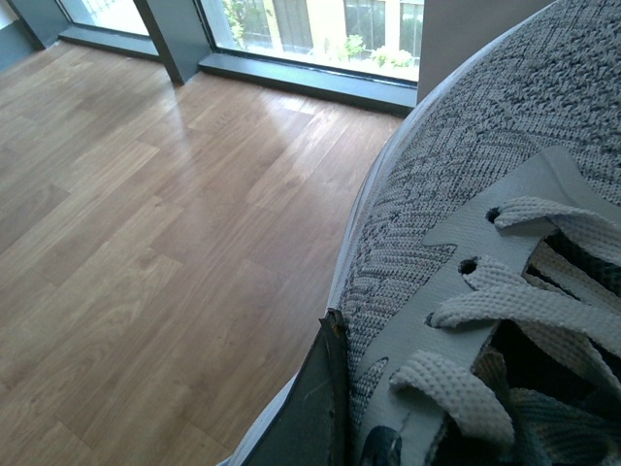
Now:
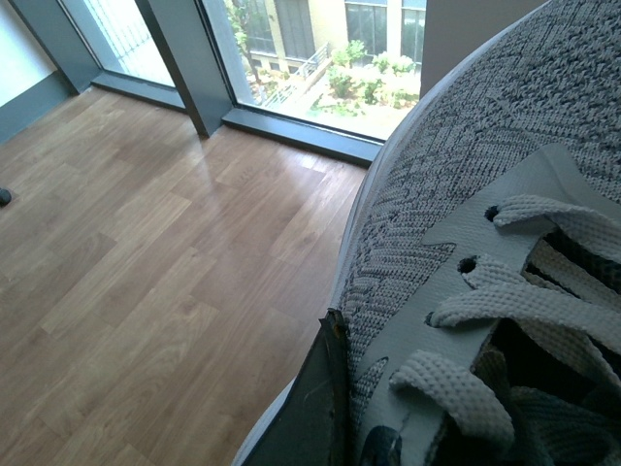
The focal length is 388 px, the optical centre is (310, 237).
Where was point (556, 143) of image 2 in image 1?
moved
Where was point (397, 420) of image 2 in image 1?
on the gripper
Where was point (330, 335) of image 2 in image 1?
on the gripper
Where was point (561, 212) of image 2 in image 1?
on the gripper
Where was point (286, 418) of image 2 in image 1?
on the gripper
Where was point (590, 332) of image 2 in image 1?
on the gripper
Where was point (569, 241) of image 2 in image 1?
on the gripper
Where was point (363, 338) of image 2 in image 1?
on the gripper
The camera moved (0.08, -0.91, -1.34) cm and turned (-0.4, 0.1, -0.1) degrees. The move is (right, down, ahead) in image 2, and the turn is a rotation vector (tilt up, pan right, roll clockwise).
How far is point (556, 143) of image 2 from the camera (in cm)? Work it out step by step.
Match in image 1: it moved, so can't triangulate
Estimated depth ≈ 8.6 cm
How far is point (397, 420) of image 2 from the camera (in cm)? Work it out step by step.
Match in image 1: it moves with the camera, so can't triangulate
Estimated depth ≈ 6.4 cm
